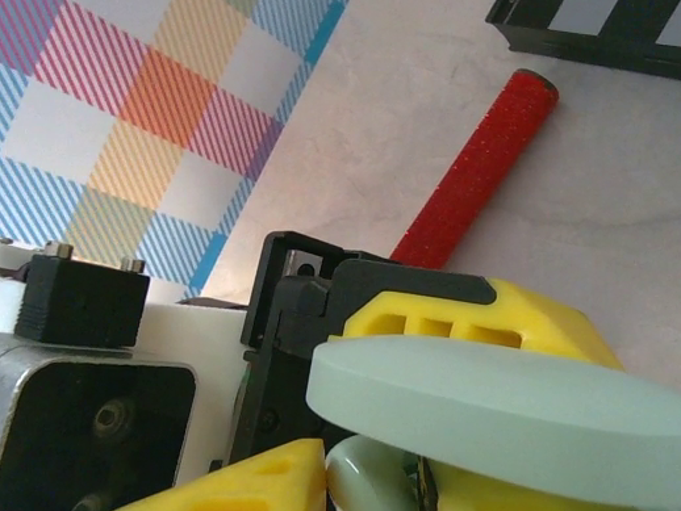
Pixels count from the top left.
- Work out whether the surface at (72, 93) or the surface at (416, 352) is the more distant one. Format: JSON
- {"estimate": "surface at (72, 93)"}
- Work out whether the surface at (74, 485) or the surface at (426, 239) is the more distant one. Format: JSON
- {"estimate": "surface at (426, 239)"}
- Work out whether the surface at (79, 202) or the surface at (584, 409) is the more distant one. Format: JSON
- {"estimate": "surface at (79, 202)"}
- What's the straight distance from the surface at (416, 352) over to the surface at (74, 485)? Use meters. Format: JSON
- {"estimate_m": 0.066}
